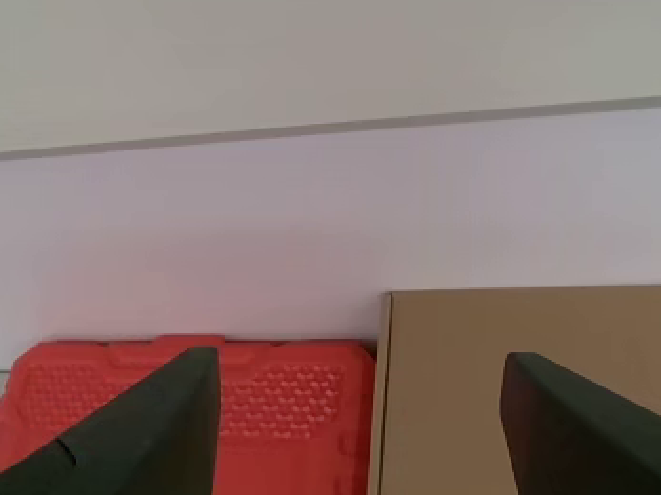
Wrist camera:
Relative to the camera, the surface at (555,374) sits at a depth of 10 cm.
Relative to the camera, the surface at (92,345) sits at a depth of 55 cm.
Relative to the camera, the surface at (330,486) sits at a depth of 43 cm.
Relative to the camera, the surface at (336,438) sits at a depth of 45 cm.
